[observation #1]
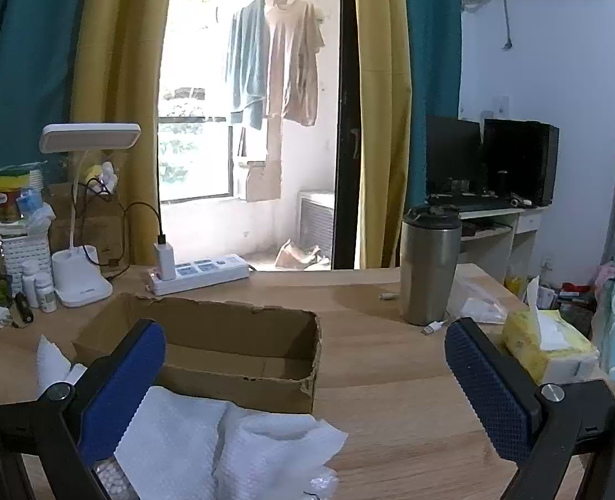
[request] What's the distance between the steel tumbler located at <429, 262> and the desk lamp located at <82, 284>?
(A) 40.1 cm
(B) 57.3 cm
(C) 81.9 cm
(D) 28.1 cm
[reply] B
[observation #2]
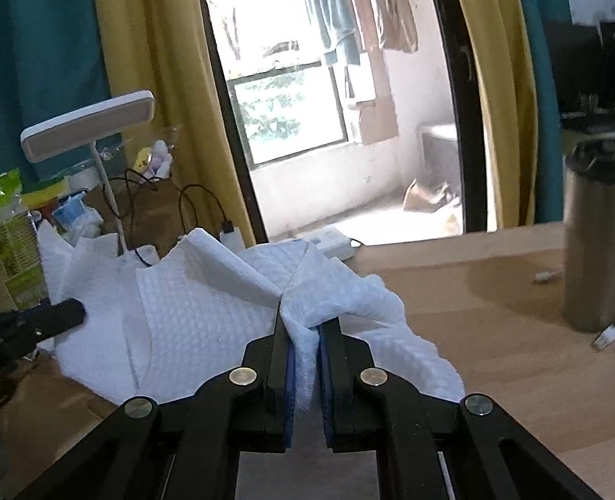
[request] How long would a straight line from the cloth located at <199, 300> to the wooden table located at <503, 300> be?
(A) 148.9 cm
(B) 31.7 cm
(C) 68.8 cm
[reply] B
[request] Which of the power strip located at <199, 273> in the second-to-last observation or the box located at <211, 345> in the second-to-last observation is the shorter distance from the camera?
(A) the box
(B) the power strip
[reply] A
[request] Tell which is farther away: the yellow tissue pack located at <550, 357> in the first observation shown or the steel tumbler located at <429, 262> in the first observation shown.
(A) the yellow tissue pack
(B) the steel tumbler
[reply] B
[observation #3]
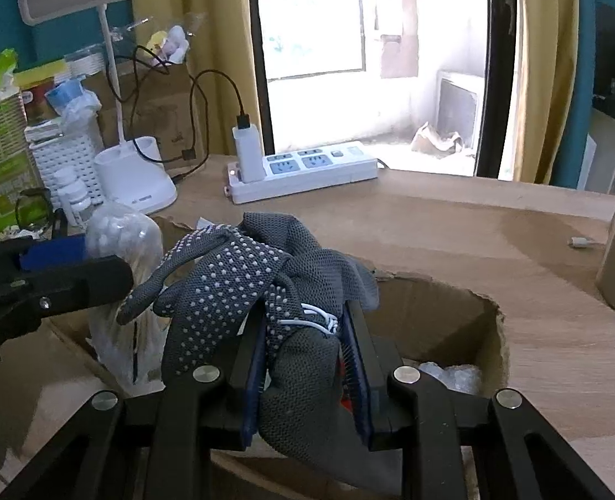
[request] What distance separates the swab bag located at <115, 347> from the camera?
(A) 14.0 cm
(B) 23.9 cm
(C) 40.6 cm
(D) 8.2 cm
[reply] A
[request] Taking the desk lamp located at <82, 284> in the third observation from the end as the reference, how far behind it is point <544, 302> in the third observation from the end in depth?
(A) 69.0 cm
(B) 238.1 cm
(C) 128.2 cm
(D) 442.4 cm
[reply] C
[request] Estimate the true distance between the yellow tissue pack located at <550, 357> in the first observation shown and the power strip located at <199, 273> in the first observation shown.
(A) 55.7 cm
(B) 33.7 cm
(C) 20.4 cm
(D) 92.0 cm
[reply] A
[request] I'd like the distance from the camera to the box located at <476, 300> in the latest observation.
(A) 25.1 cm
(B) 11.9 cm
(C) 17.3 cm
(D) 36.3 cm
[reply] C
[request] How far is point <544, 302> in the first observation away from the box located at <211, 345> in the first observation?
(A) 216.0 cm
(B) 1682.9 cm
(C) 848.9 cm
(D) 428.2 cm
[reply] A
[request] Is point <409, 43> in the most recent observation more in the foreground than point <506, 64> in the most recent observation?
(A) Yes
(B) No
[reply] B
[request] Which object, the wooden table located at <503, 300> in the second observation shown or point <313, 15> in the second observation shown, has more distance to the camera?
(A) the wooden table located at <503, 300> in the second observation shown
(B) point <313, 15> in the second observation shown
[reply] B
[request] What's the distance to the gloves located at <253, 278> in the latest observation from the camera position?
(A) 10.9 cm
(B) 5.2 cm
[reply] A
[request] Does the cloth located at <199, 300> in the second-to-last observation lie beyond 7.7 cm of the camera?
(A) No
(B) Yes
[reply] B
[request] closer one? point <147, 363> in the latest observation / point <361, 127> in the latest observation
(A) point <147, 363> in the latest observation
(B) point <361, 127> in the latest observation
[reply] A
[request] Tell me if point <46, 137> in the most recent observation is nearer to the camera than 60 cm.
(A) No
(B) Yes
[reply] B
